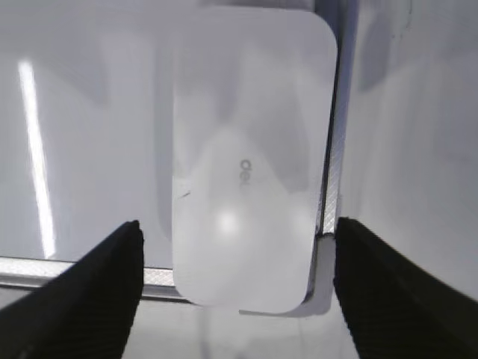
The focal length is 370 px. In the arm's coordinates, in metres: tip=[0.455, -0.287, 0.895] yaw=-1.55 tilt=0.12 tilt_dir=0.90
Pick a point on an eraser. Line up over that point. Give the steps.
Eraser: pixel (249, 157)
Spot straight below the gripper: (244, 190)
Offset right in the image ~ 0.002 m
Offset up in the image ~ 0.015 m
Image right, in the arm's axes = (cos(yaw), sin(yaw)) = (cos(-1.55), sin(-1.55)) = (0.021, -1.000)
Image up, in the arm's axes = (-sin(yaw), cos(yaw)) = (1.000, 0.021)
Move = offset right * image right + offset up * image up = 0.002 * (0.021, -1.000) + 0.015 * (1.000, 0.021) = (0.015, -0.002) m
New position = tip + move = (0.455, -0.287) + (0.015, -0.002) = (0.470, -0.289) m
Distance to move = sqrt(0.015**2 + (-0.002)**2) = 0.015 m
Lined up already (within 0.02 m)? 0.015 < 0.02, so yes
